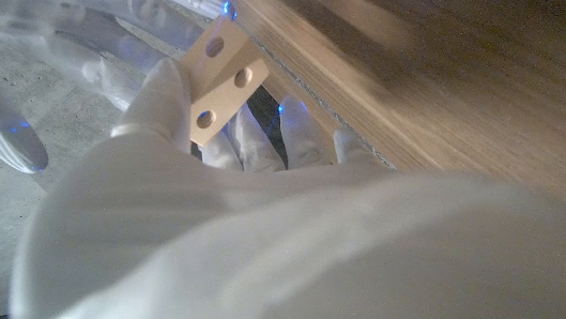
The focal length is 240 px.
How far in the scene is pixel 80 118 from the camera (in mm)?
671

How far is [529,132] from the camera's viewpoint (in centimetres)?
11.9

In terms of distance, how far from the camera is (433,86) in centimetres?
14.7

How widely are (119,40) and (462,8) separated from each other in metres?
0.195

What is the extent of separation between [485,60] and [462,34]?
0.047 ft

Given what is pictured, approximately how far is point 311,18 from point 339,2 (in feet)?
0.157

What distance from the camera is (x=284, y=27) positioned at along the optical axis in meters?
0.273

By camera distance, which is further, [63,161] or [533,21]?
[63,161]

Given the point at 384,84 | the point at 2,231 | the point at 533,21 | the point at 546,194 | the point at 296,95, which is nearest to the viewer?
the point at 533,21

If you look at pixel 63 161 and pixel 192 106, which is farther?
pixel 63 161

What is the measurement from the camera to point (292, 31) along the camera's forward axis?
10.35 inches

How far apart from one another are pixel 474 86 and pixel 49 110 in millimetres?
880

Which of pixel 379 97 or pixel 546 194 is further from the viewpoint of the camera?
pixel 379 97

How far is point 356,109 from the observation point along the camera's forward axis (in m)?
0.258

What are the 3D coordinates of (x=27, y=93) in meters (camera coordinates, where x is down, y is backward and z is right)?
(-0.151, -0.553, -0.640)

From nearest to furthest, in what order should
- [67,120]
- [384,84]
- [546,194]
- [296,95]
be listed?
[546,194] → [384,84] → [296,95] → [67,120]

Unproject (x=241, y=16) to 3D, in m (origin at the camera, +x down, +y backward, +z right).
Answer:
(-0.216, -0.387, -0.070)

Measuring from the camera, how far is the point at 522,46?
3.86 inches

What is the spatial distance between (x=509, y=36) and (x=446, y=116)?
2.41 inches

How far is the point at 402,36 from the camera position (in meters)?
0.142

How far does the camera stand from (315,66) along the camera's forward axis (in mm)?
276

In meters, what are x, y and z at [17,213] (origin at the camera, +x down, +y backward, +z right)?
(0.168, -0.748, -0.894)
